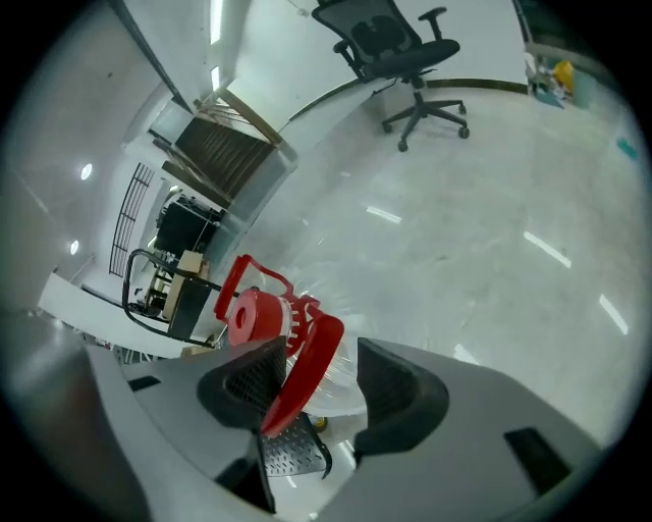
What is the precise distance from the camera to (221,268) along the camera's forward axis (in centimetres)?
106.7

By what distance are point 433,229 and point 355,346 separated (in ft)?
1.85

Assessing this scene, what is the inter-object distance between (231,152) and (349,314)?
3.62 meters

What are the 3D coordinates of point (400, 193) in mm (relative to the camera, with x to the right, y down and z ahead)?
(402, -362, 685)

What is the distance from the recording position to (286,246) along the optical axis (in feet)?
3.68

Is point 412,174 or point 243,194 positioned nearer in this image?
point 412,174

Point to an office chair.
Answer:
(392, 42)

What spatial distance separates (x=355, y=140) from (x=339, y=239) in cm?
82.9

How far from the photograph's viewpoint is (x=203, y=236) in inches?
85.40

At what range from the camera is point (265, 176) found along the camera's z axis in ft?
4.86

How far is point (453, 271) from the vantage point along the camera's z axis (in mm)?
429

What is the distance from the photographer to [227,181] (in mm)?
2401

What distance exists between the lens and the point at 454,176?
519mm

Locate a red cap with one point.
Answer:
[247, 317]

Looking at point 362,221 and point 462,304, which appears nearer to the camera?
point 462,304

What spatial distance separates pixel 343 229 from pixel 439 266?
20.29 inches

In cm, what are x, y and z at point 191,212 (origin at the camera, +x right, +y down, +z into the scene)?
(-187.4, -75.4, 175.8)

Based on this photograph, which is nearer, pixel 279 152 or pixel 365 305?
pixel 365 305

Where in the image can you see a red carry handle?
[304, 374]

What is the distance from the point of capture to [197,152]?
2.82 meters
